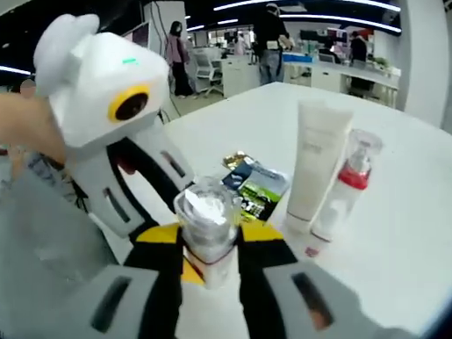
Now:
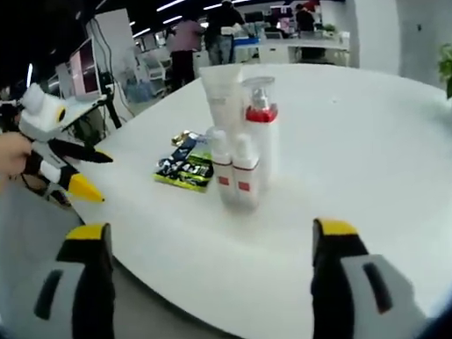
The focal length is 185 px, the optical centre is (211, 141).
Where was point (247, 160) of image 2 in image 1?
[330, 232]
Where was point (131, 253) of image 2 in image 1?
hidden
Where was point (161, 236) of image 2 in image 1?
hidden
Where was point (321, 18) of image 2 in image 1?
[373, 49]
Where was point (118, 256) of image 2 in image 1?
hidden
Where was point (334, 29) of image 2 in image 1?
[385, 63]
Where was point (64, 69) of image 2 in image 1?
hidden
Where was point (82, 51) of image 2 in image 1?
[135, 34]
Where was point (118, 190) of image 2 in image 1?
[151, 205]
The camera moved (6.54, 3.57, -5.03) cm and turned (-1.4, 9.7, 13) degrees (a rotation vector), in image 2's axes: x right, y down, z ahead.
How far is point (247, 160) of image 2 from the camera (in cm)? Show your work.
Match in image 1: (330, 232)
Lens distortion: too large to triangulate
Estimated depth ≈ 20.5 cm
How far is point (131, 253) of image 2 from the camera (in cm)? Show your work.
Match in image 1: hidden, so can't triangulate
Estimated depth ≈ 21.5 cm
